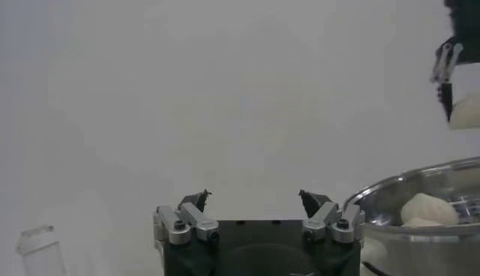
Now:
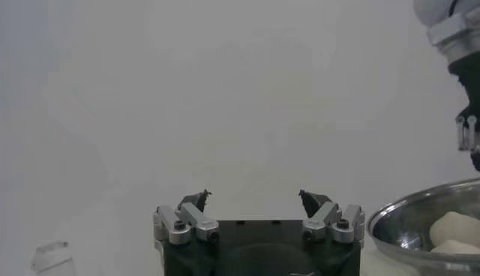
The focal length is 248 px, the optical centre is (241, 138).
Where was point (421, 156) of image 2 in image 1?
[398, 144]
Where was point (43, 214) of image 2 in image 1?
[27, 198]
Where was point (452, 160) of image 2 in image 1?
[427, 148]
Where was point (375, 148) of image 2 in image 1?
[356, 135]
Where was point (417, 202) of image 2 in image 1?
[391, 186]
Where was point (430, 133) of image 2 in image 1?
[407, 122]
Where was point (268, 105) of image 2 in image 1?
[255, 92]
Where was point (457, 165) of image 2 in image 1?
[431, 152]
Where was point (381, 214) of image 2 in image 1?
[357, 197]
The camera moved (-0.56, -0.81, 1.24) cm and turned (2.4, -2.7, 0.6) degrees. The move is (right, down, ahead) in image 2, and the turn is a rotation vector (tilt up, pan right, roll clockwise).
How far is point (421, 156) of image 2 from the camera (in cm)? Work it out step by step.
Same point in image 1: (398, 144)
Lens distortion: small
Without the rotation = (398, 144) rotated by (-2.4, 2.7, -0.6) degrees = (415, 153)
Shift in x = 415 - 421 = -6 px, too small to triangulate
Depth ~ 62.2 cm
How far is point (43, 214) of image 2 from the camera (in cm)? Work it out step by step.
Same point in image 1: (27, 198)
Lens distortion: small
Without the rotation = (27, 198) rotated by (-2.4, 2.7, -0.6) degrees = (45, 209)
Shift in y = 209 - 214 = -5 px, too small to triangulate
Depth ~ 60.0 cm
